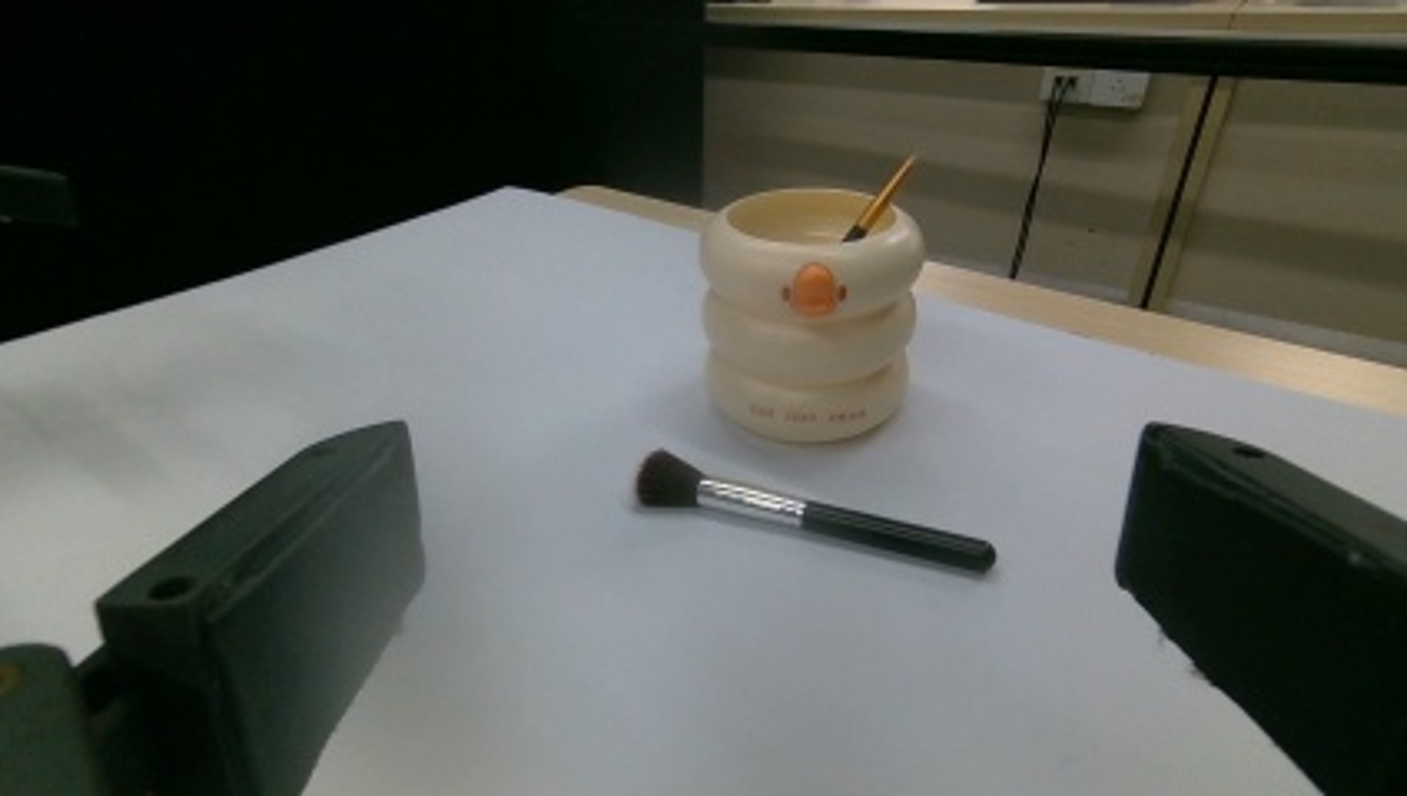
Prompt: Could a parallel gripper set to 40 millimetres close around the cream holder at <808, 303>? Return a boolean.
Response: false

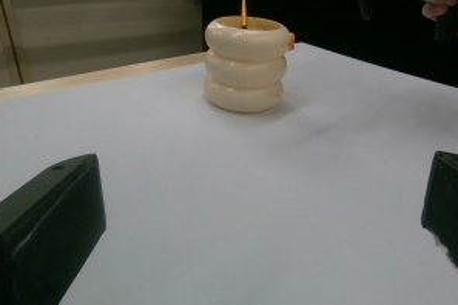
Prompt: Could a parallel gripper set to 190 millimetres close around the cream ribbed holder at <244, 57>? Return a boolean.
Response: true

